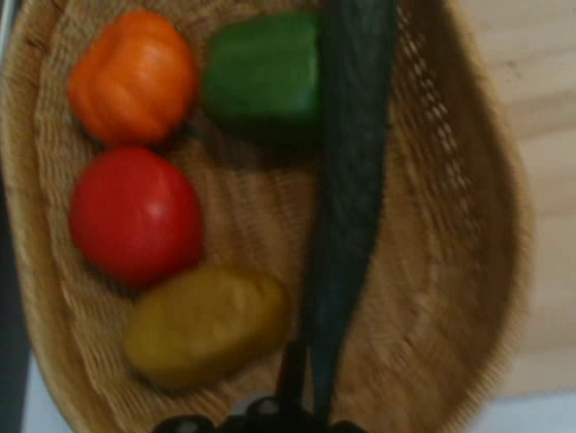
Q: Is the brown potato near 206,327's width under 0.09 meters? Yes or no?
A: Yes.
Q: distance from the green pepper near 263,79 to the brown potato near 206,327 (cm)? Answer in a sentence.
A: In the real scene, the green pepper near 263,79 and the brown potato near 206,327 are separated by 13.5 centimeters, point to point.
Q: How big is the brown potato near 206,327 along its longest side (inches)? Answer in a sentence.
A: Along its longest axis, the brown potato near 206,327 measures 3.6 inches.
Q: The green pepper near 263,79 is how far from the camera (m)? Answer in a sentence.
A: Looking through the camera, the green pepper near 263,79 is about 0.335 meters away.
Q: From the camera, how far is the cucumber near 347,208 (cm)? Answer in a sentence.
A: The cucumber near 347,208 is at a depth of 31.7 centimeters.
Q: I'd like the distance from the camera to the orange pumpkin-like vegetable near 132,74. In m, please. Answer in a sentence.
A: From the lens, the orange pumpkin-like vegetable near 132,74 is about 0.346 meters away.
